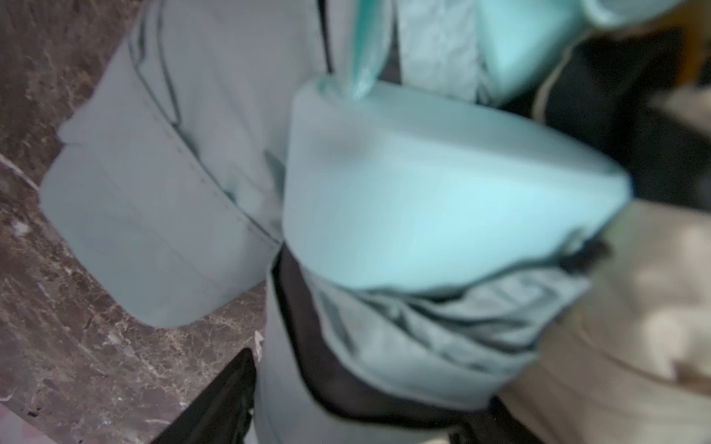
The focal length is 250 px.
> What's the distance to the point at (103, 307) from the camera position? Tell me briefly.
0.155 m from the camera.
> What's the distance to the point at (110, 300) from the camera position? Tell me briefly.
0.150 m from the camera.
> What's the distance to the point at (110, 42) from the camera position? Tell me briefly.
0.086 m from the camera.
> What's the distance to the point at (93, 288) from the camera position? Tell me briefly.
0.149 m from the camera.
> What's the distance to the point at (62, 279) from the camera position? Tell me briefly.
0.151 m from the camera.
